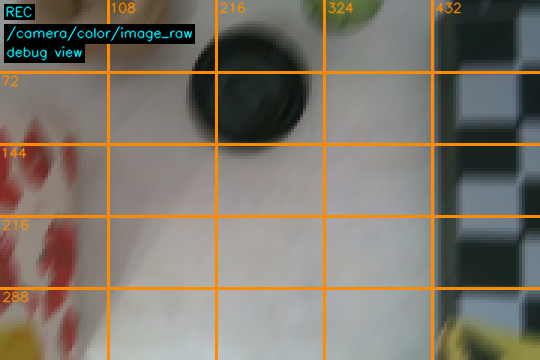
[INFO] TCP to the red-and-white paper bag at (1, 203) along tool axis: 6.1 inches.
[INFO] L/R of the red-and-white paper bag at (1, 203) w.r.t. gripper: Left.
